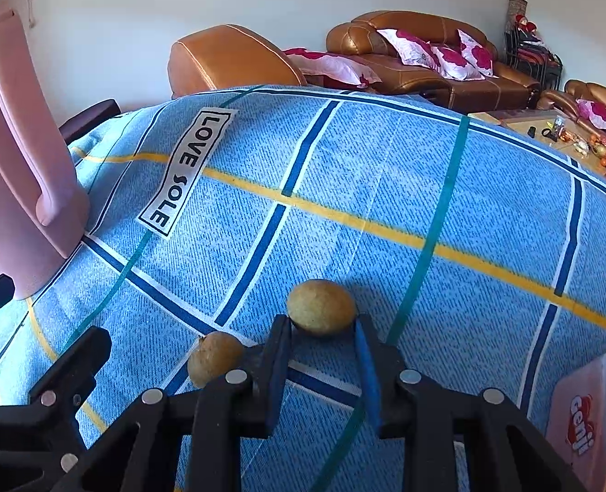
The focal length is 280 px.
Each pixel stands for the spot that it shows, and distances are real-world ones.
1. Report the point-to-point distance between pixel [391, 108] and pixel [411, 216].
That's roughly 7.1 cm.
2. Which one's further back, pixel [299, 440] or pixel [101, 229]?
Pixel [101, 229] sits farther back.
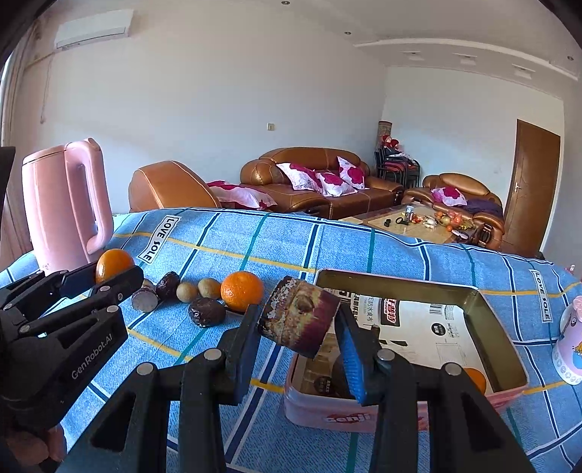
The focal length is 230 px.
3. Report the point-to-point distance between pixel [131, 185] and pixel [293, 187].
That's roughly 141.7 cm.
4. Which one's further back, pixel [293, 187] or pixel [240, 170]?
Pixel [240, 170] sits farther back.
